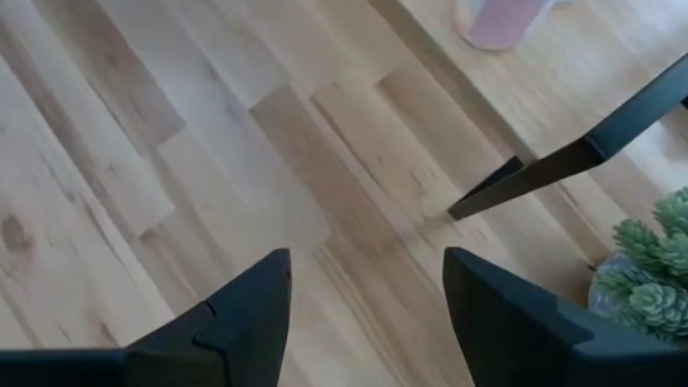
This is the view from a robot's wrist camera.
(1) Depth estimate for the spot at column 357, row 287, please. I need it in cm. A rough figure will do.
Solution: It's about 30 centimeters away.
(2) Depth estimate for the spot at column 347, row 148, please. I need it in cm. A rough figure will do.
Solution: It's about 31 centimeters away.
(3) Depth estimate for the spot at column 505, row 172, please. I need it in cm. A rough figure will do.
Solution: It's about 31 centimeters away.
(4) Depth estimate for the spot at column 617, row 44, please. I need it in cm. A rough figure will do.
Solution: It's about 17 centimeters away.
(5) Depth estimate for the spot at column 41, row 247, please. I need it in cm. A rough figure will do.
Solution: It's about 29 centimeters away.
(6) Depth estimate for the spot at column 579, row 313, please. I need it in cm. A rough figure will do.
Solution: It's about 7 centimeters away.
